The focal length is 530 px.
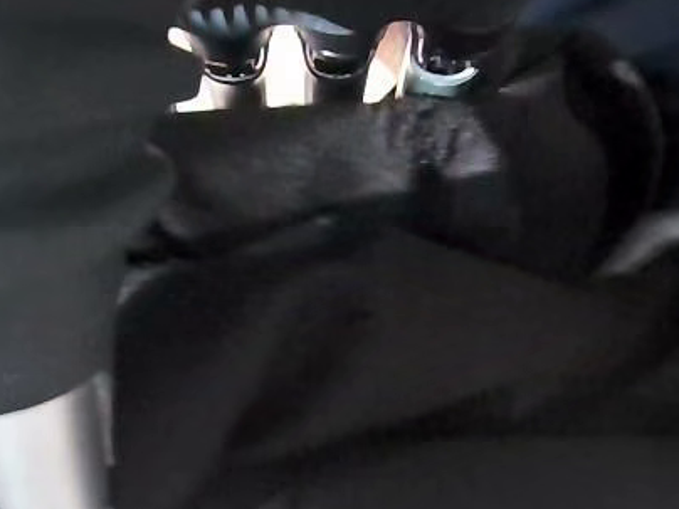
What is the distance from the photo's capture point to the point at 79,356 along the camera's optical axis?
65mm

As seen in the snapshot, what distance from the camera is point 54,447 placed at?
0.066m

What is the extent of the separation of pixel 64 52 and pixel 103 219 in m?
0.019

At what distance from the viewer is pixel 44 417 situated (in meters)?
0.064

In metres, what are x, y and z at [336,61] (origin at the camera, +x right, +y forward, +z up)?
(-0.001, 0.123, 0.041)

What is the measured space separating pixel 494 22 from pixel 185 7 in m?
0.053

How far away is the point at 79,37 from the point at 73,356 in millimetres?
39

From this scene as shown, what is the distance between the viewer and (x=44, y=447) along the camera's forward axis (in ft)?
0.213

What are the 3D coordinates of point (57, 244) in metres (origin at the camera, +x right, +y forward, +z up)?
(-0.032, 0.058, 0.001)

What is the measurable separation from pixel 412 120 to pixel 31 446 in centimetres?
9.8

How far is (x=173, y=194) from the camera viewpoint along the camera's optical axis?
0.110m

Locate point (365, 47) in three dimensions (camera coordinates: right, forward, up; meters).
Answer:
(0.004, 0.117, 0.041)

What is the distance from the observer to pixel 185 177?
0.364ft

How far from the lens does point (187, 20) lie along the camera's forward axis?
10.8 cm

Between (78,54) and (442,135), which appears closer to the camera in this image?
(78,54)

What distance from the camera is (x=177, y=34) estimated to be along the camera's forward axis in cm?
8.5

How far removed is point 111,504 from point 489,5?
3.96 inches

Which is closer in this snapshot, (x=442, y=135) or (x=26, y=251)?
(x=26, y=251)

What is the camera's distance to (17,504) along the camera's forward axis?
0.066m

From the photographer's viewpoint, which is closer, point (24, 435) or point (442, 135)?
point (24, 435)
